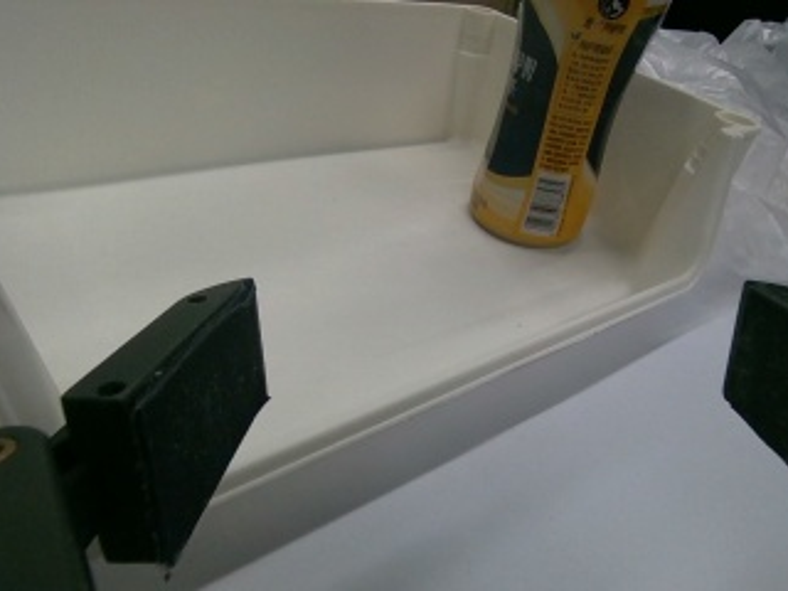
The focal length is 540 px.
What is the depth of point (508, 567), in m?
0.146
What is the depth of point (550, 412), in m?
0.190
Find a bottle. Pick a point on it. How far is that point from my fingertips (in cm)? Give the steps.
Where the fingertips would meet: pixel (486, 331), depth ≈ 11.4 cm
Bottle: pixel (560, 112), depth ≈ 23.1 cm
Ahead = object depth − fingertip depth = 23.1 − 11.4 = 11.7 cm
Right of the fingertips ≈ 4.2 cm
Down from the fingertips ≈ -8.7 cm
Distance = √(ahead² + right² + down²) = √(11.7² + 4.2² + (-8.7)²) = 15.2 cm
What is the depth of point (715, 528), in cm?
16.4
